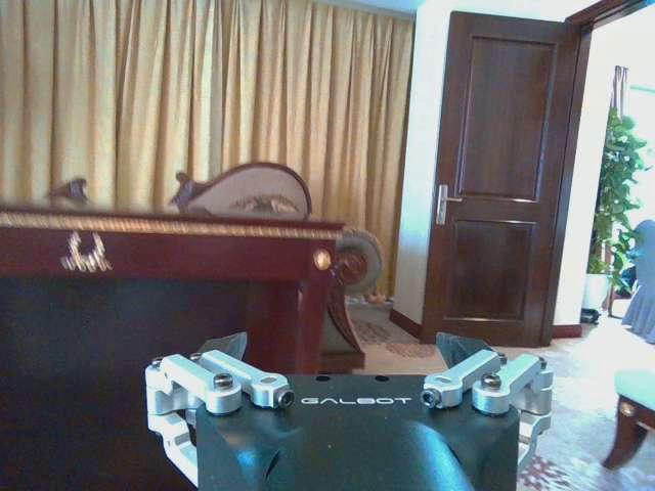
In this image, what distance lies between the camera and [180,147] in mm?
2878

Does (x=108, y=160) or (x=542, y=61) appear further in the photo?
(x=108, y=160)

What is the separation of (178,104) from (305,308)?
2362 millimetres

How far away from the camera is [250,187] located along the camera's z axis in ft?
8.13

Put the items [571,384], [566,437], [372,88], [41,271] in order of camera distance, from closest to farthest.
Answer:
[41,271] < [566,437] < [571,384] < [372,88]

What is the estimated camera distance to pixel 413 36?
3.31 meters

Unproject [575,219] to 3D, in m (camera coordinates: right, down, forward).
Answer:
(1.746, -0.193, 2.737)

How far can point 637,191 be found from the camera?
10.172 feet

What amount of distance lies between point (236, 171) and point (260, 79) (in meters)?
0.96

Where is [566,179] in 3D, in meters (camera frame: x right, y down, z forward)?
(1.543, -0.430, 2.511)

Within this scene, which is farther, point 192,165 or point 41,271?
point 192,165

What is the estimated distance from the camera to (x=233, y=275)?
972mm

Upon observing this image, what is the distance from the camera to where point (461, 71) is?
7.812 ft

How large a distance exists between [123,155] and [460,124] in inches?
89.78

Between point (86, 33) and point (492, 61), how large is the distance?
263.8cm

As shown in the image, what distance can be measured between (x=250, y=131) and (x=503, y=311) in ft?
7.19

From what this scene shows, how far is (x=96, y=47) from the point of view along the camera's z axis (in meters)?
2.70

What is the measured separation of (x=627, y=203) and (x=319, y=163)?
2.44 meters

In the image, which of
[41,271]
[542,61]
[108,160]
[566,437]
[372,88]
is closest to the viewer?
[41,271]

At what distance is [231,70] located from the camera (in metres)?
2.96

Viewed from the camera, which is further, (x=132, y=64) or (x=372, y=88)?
(x=372, y=88)

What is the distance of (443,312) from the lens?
8.350 ft

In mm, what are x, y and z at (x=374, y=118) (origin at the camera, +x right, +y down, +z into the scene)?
(425, -1067, 3298)
